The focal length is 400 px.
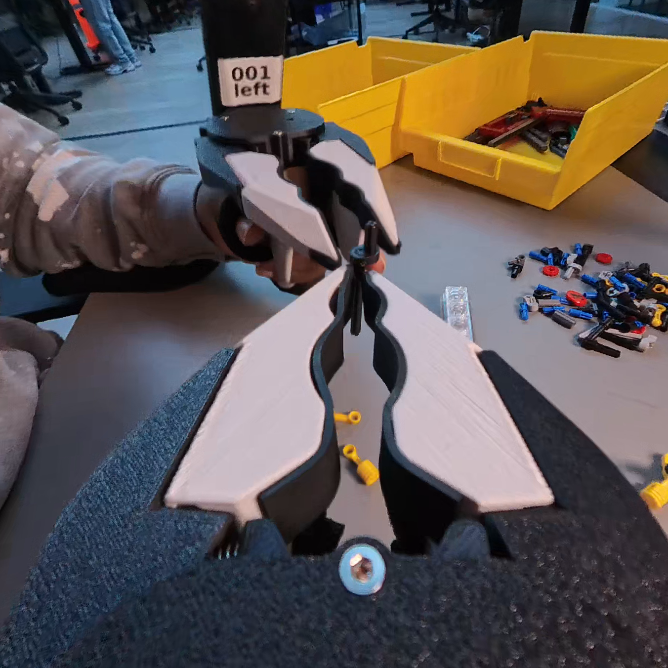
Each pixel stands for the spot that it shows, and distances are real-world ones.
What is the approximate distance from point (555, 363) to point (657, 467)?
0.263 feet

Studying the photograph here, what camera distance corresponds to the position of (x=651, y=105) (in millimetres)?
420

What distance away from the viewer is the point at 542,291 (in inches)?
11.87

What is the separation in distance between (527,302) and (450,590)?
289 mm

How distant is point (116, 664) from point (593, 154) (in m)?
0.493

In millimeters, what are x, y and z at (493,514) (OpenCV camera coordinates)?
(26, 28, 62)

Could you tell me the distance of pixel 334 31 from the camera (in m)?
2.355

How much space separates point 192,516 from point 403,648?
0.036m

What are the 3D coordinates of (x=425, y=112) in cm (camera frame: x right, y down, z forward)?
(11.6, -27.6, 47.1)

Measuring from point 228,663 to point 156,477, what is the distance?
33 millimetres

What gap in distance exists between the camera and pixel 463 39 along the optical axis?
146.90 inches

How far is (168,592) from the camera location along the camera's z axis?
0.053m

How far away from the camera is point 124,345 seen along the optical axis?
0.332 meters

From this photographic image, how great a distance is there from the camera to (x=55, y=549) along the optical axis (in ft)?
0.209

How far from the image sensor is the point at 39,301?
43.3cm

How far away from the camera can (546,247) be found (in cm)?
35.2

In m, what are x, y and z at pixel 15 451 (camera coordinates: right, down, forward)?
(-0.188, 0.069, 0.258)

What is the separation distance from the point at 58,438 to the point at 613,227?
1.604 feet
